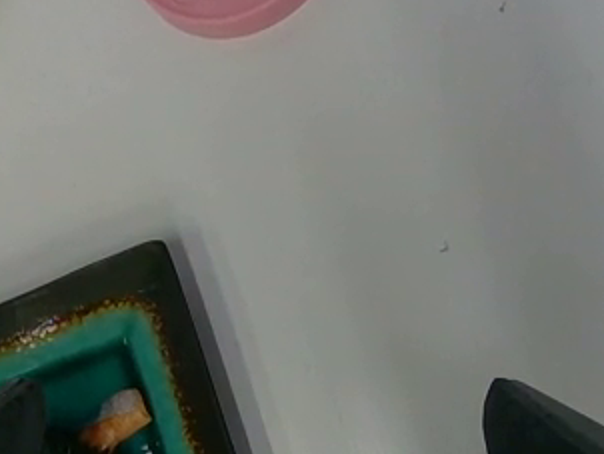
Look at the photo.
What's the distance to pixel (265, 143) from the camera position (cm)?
41.9 cm.
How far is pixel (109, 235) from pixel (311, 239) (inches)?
4.6 in.
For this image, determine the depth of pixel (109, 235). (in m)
0.436 m.
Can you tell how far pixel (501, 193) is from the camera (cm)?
38.3 cm.
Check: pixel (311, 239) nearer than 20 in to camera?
Yes.
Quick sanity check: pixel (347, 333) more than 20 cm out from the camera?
Yes.
